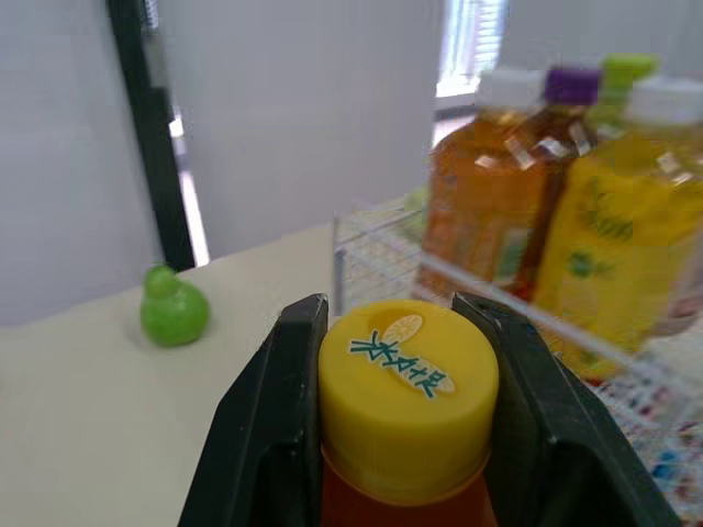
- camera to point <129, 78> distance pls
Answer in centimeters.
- I'd say 59.0 cm.
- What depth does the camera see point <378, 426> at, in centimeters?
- Approximately 6.4 cm.
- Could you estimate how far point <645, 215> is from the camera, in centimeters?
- 19.8 cm from the camera.
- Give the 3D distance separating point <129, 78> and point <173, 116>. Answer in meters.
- Just about 0.076 m.
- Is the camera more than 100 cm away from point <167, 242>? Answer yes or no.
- no
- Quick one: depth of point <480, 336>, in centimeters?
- It's roughly 7.8 cm from the lens.
